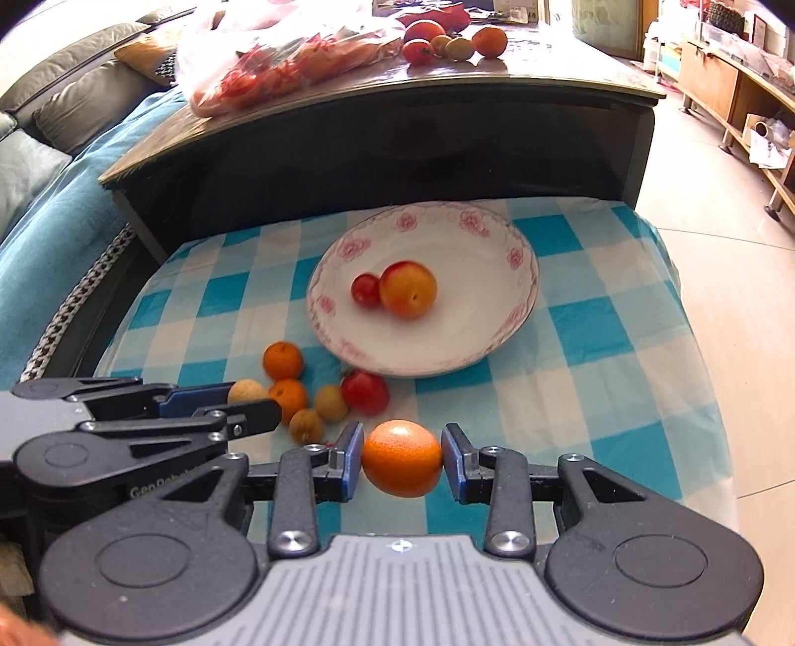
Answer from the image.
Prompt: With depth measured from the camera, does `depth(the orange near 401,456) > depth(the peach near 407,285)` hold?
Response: No.

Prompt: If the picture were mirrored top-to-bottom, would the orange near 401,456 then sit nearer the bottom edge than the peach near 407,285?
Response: No.

